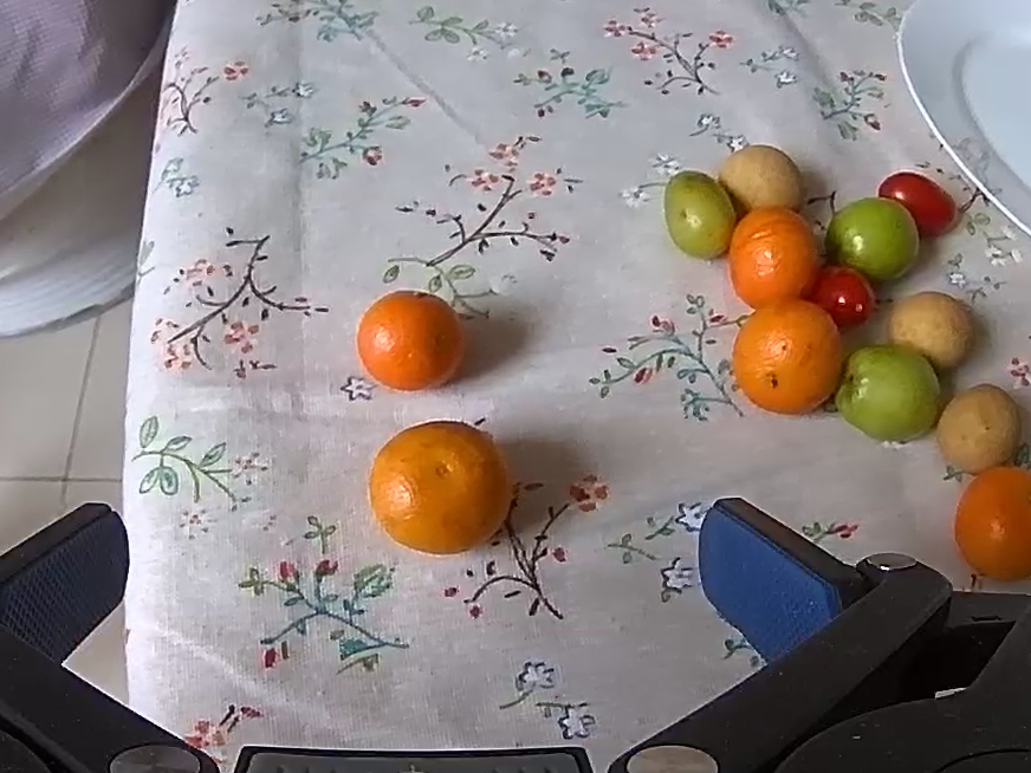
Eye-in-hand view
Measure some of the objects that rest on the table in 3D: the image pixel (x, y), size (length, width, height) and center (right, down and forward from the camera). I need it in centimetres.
1. orange fruit: [435, 487], [3.2, 2.8, 2.8], [-1.9, 2.8, 22.0] cm
2. brown round fruit: [980, 430], [2.2, 2.1, 2.3], [13.7, 1.9, 24.0] cm
3. green fruit: [888, 394], [3.2, 2.1, 2.3], [10.8, 0.7, 24.4] cm
4. orange fruit: [788, 356], [2.8, 2.3, 2.9], [7.6, -0.4, 24.5] cm
5. brown round fruit: [939, 326], [2.8, 2.0, 2.2], [13.0, -1.3, 25.9] cm
6. orange fruit: [406, 339], [2.8, 2.0, 2.4], [-2.9, -0.9, 24.4] cm
7. green fruit: [877, 238], [2.9, 2.3, 2.3], [11.8, -4.2, 27.5] cm
8. green fruit: [700, 214], [2.4, 2.1, 1.9], [6.0, -5.3, 28.0] cm

